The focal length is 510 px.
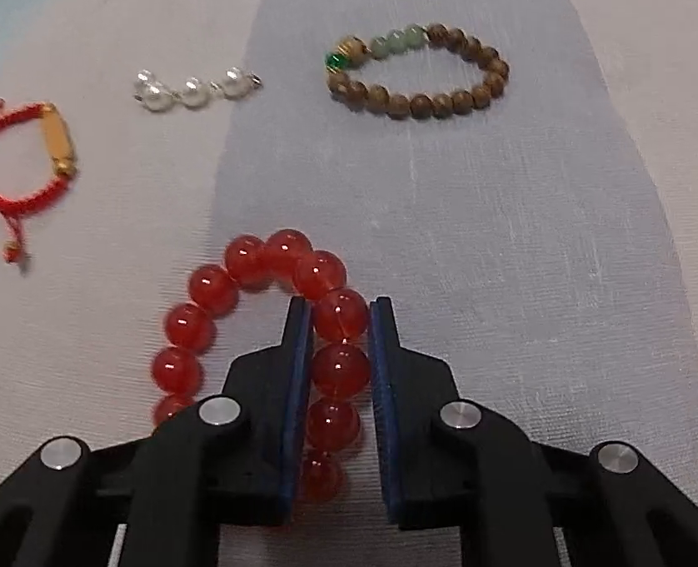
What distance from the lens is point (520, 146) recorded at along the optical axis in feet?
0.54

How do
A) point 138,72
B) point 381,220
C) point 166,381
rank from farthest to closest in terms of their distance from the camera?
point 138,72 > point 381,220 > point 166,381

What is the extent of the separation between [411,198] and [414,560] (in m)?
0.11

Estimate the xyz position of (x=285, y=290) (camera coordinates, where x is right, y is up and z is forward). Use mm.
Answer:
(-18, -2, 147)

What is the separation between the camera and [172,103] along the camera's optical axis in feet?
0.61

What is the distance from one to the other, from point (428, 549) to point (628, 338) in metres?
0.08

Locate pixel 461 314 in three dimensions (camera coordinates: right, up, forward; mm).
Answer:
(31, -9, 143)

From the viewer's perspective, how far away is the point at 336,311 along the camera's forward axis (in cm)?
12.3

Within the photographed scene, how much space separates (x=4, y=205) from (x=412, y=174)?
15.4cm

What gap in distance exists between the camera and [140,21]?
0.725 feet

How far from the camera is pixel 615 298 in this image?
139 millimetres

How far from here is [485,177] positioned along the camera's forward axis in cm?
16.1

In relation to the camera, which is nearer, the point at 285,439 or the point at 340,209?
the point at 285,439

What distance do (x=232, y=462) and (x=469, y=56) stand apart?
0.566ft

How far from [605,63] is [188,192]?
0.573 ft

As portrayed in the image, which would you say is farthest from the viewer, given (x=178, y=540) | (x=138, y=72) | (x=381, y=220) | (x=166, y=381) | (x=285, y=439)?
(x=138, y=72)

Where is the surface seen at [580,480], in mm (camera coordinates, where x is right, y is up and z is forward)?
(35, -32, 69)

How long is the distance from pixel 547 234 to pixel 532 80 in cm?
7.0

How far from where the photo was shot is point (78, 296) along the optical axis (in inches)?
6.00

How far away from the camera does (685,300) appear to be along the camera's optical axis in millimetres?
135

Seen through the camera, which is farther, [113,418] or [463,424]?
[113,418]

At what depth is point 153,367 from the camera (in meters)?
0.14
